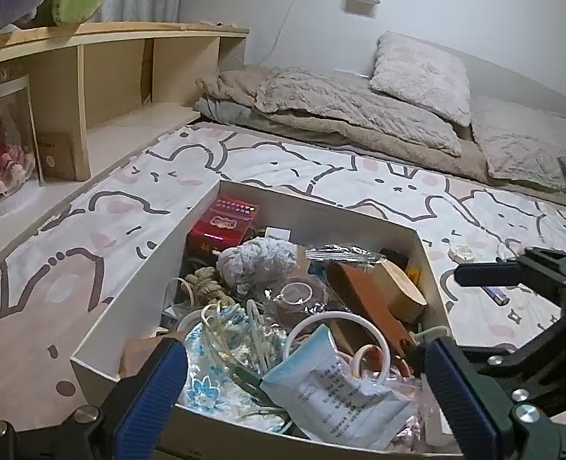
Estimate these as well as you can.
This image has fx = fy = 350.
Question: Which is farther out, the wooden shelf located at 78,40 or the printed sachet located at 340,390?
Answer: the wooden shelf

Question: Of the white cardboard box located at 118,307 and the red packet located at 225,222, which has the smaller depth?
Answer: the white cardboard box

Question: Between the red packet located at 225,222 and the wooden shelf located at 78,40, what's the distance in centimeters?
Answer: 40.6 centimeters

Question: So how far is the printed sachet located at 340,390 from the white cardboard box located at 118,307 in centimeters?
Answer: 16.7 centimeters

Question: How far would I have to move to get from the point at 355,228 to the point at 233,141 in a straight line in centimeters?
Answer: 58.1 centimeters

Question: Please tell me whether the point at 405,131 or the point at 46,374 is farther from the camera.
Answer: the point at 405,131

